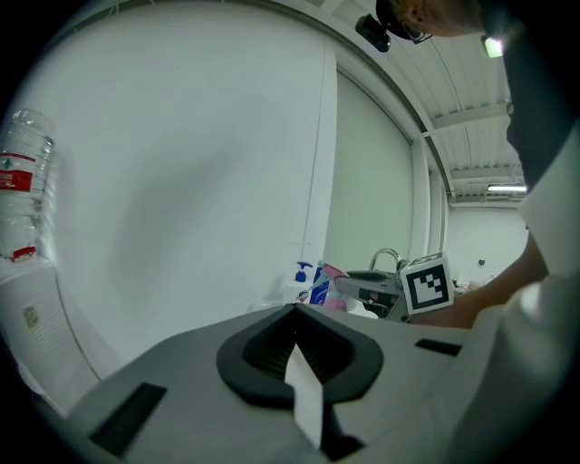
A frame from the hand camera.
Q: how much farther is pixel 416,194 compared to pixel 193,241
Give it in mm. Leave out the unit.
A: 1046
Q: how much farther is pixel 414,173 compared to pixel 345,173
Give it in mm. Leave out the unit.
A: 643
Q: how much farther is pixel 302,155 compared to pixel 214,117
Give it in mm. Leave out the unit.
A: 138
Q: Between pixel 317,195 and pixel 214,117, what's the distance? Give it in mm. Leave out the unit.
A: 427
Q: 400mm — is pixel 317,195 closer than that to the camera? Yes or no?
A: no
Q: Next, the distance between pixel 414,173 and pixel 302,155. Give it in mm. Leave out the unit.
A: 1940
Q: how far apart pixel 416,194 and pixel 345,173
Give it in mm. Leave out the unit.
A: 1426
